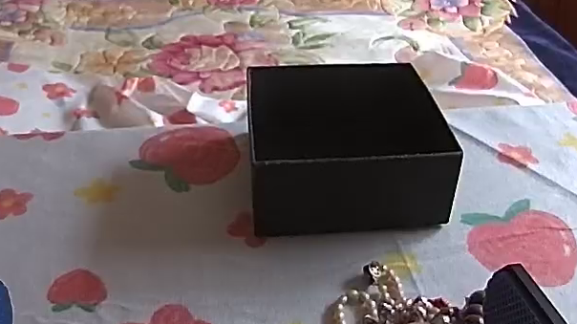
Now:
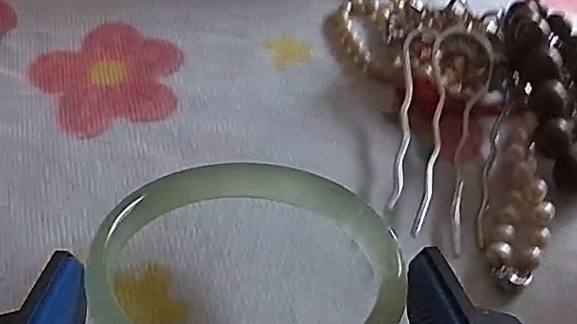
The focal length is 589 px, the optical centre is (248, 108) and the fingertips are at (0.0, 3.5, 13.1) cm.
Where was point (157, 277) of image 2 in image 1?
out of view
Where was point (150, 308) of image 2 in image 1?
out of view
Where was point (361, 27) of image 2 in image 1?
[352, 315]
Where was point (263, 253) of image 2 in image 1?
out of view
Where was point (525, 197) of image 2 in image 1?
out of view
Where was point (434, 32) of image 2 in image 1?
out of view
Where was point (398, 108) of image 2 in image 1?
out of view
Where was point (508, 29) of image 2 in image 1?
out of view
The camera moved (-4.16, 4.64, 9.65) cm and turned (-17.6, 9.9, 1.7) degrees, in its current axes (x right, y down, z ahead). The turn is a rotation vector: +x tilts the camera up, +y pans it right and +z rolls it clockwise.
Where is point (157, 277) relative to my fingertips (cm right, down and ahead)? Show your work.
In image 1: out of view, so can't triangulate
Estimated depth: about 15.4 cm
Right of the camera: about -2.5 cm
Down from the camera: about 4.6 cm
Offset = (right, down, depth) - fingertips = (-2.5, 4.6, 15.4) - (0.0, 3.5, 13.1) = (-2.5, 1.1, 2.3) cm
Between the fingers? no
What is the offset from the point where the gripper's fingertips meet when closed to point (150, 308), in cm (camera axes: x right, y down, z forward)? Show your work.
In image 1: out of view, so can't triangulate
Estimated depth: about 14.7 cm
Right of the camera: about -2.6 cm
Down from the camera: about 5.2 cm
Offset = (right, down, depth) - fingertips = (-2.6, 5.2, 14.7) - (0.0, 3.5, 13.1) = (-2.6, 1.7, 1.6) cm
Between the fingers? no
